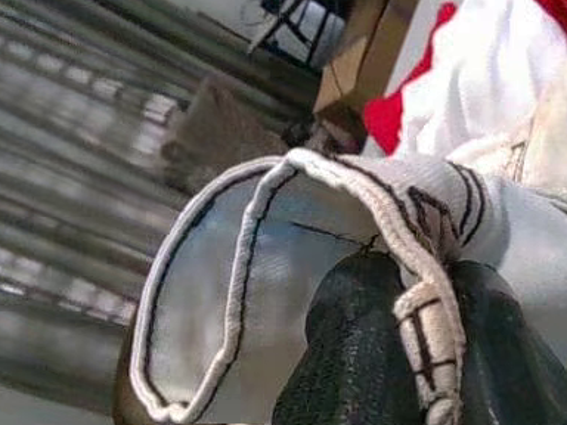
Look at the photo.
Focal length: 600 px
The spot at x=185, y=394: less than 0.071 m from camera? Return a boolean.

false

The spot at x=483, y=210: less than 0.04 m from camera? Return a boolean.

false

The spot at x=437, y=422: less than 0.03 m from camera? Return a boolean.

false

